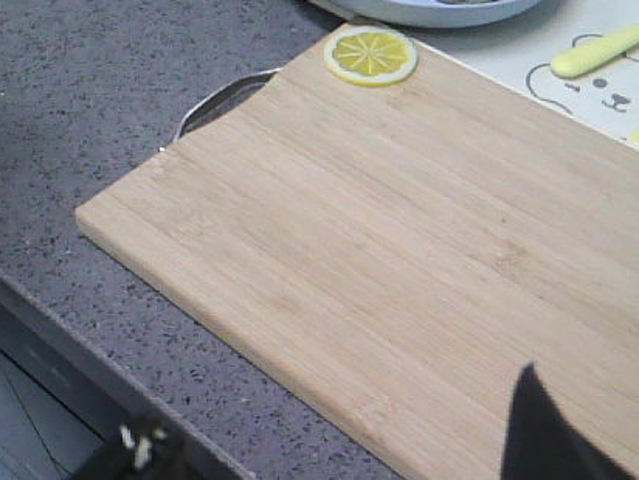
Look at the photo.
Q1. Where along the depth axis is the spot at [14, 246], counting from the camera? No need to be exact.
A1. I'd say 39 cm.

Q2. At what distance from the camera does the spot at [298, 443] appear? No need to be exact.
A2. Close to 33 cm.

Q3. farther from camera: the spot at [337, 431] or the spot at [106, 67]?
A3. It's the spot at [106, 67].

Q4. What's the as-the-crow-flies distance from the spot at [298, 443] to the spot at [14, 246]? No need to be exact.
A4. About 18 cm.

Q5. Give the depth of the spot at [585, 218] relative to the camera. No need to be exact.
A5. Maybe 40 cm.

Q6. What is the direct line distance between the spot at [354, 92] and the spot at [106, 67]? No need to be exact.
A6. Best guess: 16 cm.

